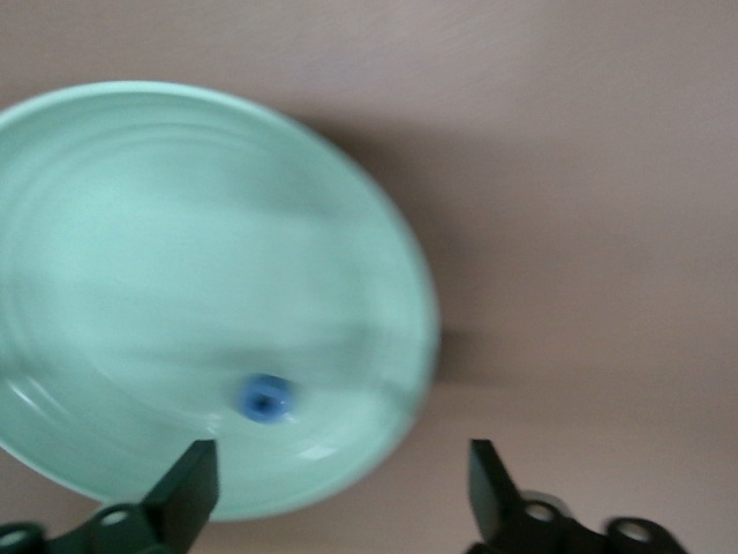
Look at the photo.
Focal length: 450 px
the green plate at x=140, y=231 separation from fingertips ... 11.9cm
